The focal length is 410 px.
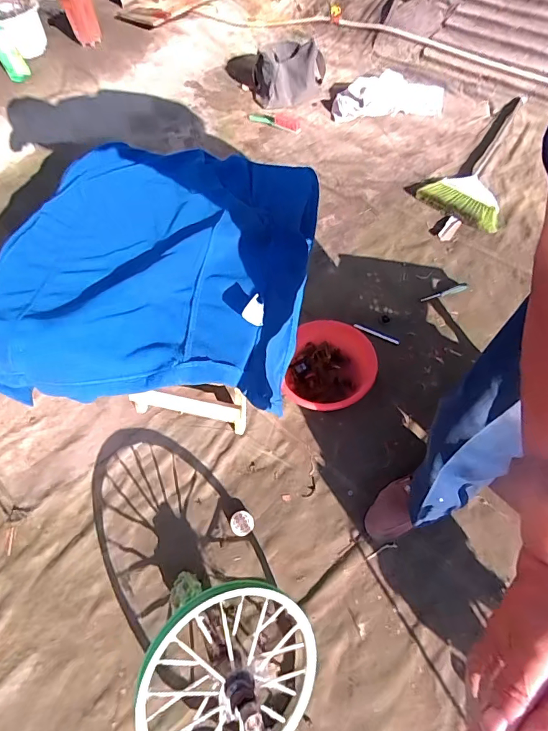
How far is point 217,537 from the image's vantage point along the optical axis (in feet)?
3.075

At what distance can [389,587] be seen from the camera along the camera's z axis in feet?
2.848

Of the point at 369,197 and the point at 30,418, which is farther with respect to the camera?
the point at 369,197

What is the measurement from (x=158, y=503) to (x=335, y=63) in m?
2.003

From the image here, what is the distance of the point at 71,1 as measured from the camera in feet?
5.973

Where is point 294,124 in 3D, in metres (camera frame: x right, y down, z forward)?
(0.086, -0.998, 1.708)

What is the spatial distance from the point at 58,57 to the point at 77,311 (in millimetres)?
1871

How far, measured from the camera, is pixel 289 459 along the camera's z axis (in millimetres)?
1022

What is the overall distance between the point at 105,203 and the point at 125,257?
0.144 m

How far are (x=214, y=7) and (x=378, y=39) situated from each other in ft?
2.713

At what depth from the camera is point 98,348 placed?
606 mm

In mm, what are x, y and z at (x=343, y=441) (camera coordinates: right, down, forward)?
(178, 194, 1047)

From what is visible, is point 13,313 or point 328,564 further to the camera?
point 328,564

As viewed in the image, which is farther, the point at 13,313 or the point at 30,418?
the point at 30,418

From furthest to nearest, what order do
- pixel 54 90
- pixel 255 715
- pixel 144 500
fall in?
pixel 54 90
pixel 144 500
pixel 255 715

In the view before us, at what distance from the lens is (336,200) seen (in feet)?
4.839

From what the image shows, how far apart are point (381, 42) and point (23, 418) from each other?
83.49 inches

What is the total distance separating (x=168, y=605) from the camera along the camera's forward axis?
2.840 feet

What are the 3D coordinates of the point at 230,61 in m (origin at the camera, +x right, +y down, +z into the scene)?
(-0.207, -1.437, 1.946)

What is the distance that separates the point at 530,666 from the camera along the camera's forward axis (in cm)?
26.3

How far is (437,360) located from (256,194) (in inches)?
26.38

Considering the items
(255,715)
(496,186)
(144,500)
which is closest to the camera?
(255,715)

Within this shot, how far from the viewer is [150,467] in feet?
3.402
